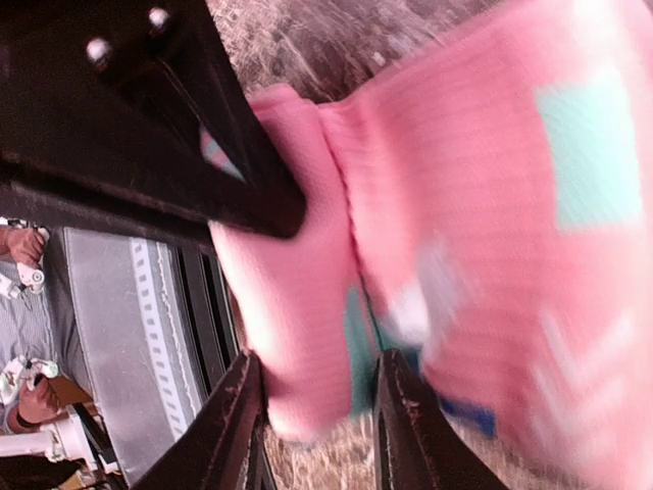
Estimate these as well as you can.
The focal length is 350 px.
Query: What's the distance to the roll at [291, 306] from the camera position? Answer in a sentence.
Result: The depth is 0.079 meters.
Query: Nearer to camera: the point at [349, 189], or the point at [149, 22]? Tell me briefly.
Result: Looks like the point at [149, 22].
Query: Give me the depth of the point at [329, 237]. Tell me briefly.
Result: Looks like 0.087 meters.
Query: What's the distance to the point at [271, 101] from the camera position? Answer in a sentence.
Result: I'd estimate 0.090 meters.
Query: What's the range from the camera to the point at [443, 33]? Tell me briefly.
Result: About 0.085 meters.
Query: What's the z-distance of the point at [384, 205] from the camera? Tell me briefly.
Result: 0.087 meters from the camera.
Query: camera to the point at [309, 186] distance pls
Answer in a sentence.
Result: Its depth is about 0.089 meters.
